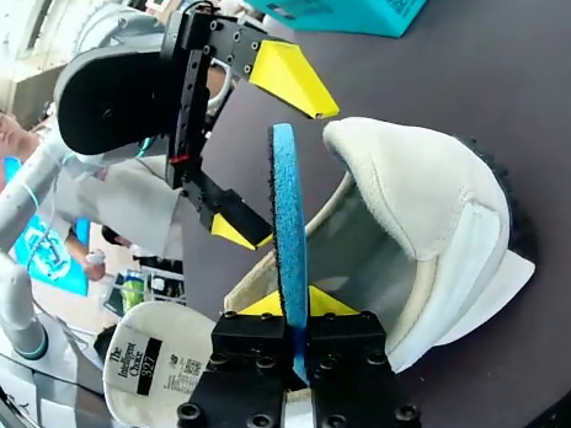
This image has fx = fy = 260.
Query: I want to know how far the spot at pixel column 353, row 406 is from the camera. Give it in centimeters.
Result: 4.6 cm
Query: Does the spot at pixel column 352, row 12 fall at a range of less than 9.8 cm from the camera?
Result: No
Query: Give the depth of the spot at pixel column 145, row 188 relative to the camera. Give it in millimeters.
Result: 828 mm
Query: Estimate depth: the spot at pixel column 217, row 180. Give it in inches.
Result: 23.0 in
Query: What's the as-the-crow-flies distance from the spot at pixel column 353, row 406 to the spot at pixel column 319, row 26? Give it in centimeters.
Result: 45.5 cm
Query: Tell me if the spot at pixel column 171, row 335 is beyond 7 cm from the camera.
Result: Yes
